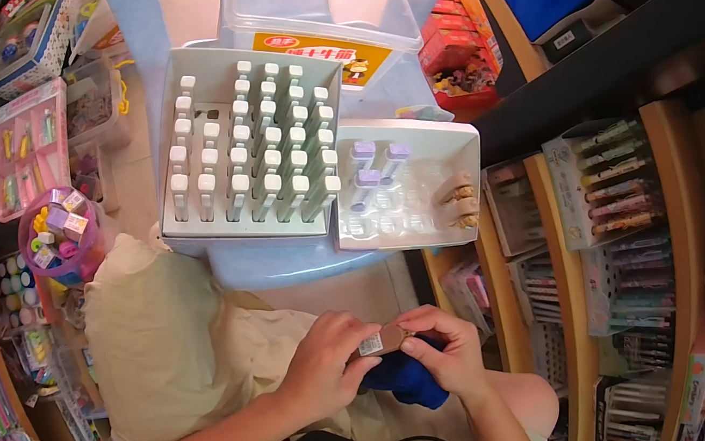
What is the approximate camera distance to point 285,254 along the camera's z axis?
0.342 m

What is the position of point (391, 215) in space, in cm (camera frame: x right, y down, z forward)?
(4.4, -0.5, 37.6)

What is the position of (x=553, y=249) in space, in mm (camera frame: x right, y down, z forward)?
(289, 44, 412)

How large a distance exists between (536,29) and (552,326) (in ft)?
1.799

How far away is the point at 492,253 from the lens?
57.8cm

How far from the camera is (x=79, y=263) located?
1.344 ft

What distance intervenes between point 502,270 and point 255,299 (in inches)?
20.66

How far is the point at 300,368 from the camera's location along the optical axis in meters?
0.282

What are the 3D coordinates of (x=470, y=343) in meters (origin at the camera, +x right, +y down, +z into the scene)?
(0.120, 0.124, 0.304)

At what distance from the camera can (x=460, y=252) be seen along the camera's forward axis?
0.750 m

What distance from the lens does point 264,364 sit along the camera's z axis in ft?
1.409

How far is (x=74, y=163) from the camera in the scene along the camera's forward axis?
0.568 meters

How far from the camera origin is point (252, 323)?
0.653 metres

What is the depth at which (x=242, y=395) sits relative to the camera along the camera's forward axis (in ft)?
1.118

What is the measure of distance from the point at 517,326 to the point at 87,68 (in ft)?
3.882
